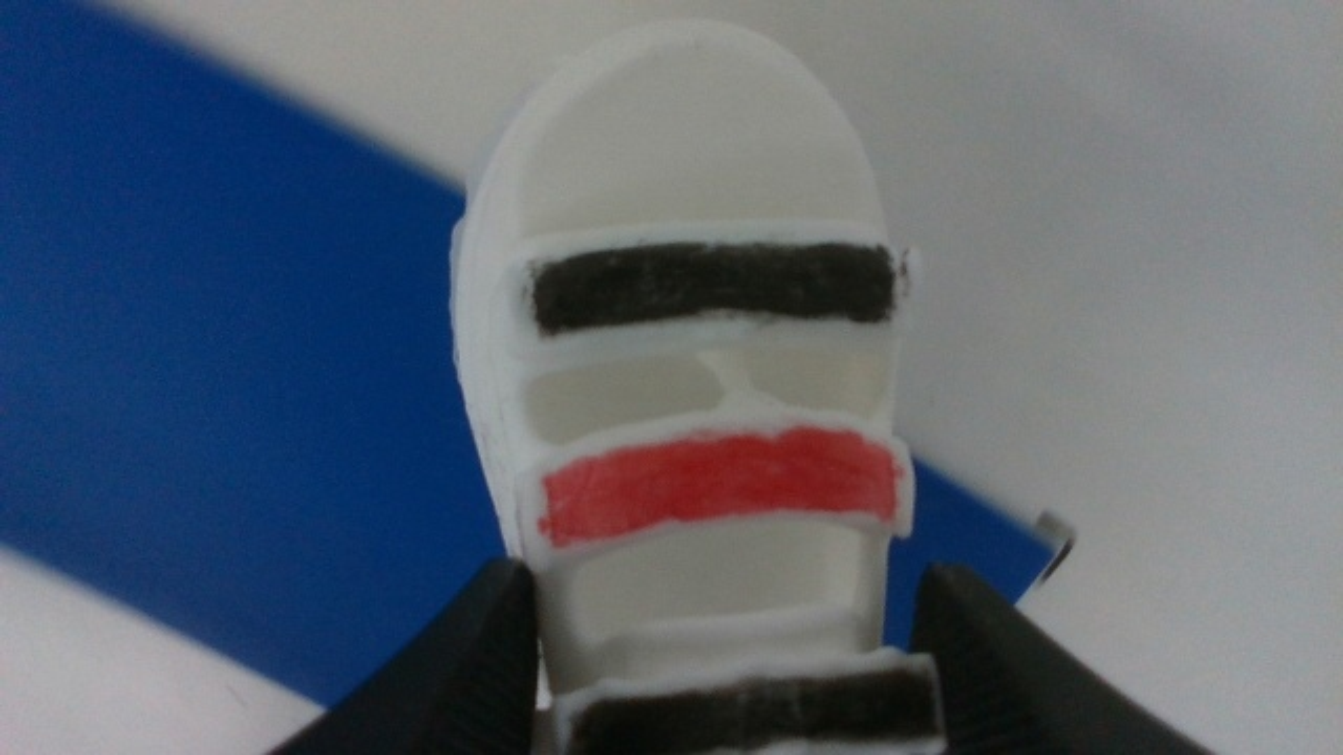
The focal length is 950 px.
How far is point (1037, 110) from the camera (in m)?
0.162
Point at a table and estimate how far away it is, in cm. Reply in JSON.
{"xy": [1134, 252], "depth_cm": 16.8}
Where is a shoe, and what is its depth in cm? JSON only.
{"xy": [693, 422], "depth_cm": 9.9}
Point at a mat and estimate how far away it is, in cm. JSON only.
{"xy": [212, 422], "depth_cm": 17.3}
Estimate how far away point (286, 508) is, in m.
0.177
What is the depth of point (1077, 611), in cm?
18.9
